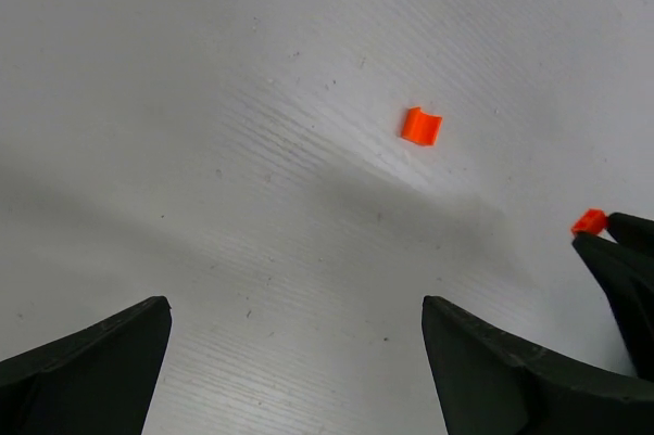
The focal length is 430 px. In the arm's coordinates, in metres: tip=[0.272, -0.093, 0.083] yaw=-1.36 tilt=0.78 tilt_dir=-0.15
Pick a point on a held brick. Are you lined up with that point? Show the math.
Held brick: pixel (588, 221)
Where the gripper would land if it went straight down: (252, 268)
Gap right in the image ≈ 0.162 m
Gap up in the image ≈ 0.023 m
Image right, in the arm's axes = (cos(yaw), sin(yaw)) = (cos(-1.36), sin(-1.36)) = (0.209, -0.978)
Image up, in the arm's axes = (-sin(yaw), cos(yaw)) = (0.978, 0.209)
Move = gap right · image right + gap up · image up = 0.162 · (0.209, -0.978) + 0.023 · (0.978, 0.209) = (0.056, -0.154) m
Goal = tip + move = (0.272, -0.093) + (0.056, -0.154) = (0.328, -0.247) m
Distance to move = √(0.056² + (-0.154)²) = 0.164 m
Lined up (within 0.02 m)? 0.164 ≥ 0.02, so no
